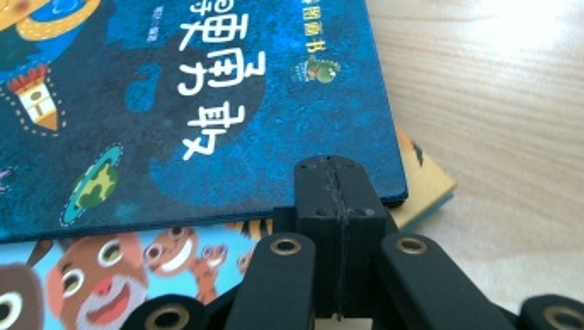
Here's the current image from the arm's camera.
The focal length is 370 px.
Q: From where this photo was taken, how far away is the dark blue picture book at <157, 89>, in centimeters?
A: 13.6 centimeters
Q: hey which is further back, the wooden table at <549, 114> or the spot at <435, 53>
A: the spot at <435, 53>
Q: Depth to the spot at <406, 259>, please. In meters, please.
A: 0.066 meters
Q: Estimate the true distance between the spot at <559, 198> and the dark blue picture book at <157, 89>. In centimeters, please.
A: 14.8 centimeters
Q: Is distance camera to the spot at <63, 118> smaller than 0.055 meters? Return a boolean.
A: false
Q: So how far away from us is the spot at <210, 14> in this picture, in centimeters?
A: 16.3 centimeters
